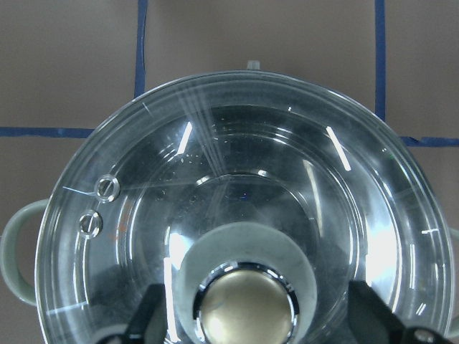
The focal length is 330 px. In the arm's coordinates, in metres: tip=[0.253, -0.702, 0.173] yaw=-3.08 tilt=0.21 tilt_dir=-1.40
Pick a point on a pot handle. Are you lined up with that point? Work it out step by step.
Pot handle: pixel (15, 281)
Going straight down, the gripper lands at: (255, 292)
Error right in the picture: about -0.149 m
Error up in the picture: about -0.003 m
Picture right, in the arm's axes = (cos(yaw), sin(yaw)) = (cos(-3.08), sin(-3.08)) = (-0.998, -0.062)
Picture up, in the arm's axes = (-sin(yaw), cos(yaw)) = (0.062, -0.998)
Move = error right * picture right + error up * picture up = -0.149 * (-0.998, -0.062) + (-0.003) * (0.062, -0.998) = (0.149, 0.012) m
Goal = tip + move = (0.253, -0.702) + (0.149, 0.012) = (0.402, -0.690) m
Length of the move = sqrt(0.149^2 + 0.012^2) = 0.149 m
Lined up (within 0.02 m)? 0.149 >= 0.02, so no
